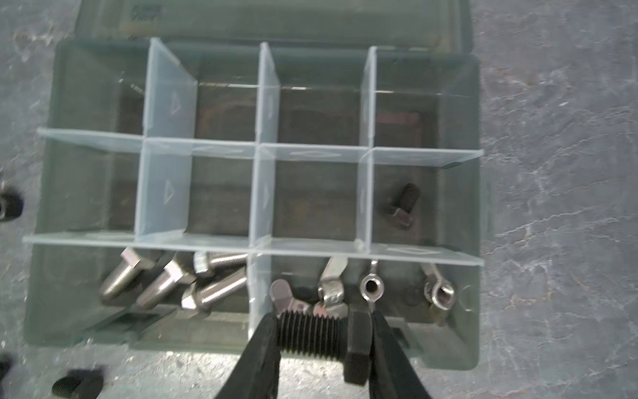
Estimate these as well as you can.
Could you tell me how far apart the spot at pixel 347,265 and the spot at pixel 164,171 really are in millimetres? Roughly is fine. Just the number.
155
Work out how far the spot at pixel 245,356 is from the camera's viewpoint. (in millimetres) Roughly is fine. Just the number.
65
What distance is the spot at pixel 164,171 from the camera at in millimetres? Roughly is fine. Just the number.
176
How far away from the viewer does the spot at pixel 347,265 sit in millimetres? Roughly is fine. Just the number.
208
What's the depth to the spot at pixel 366,261 in millimetres? Roughly is fine. Just the number.
208
Give me the depth of the spot at pixel 517,132. (in millimetres) Roughly is fine. Just the number.
208
Is the camera more than 380 millimeters away from the spot at pixel 527,69?
No.
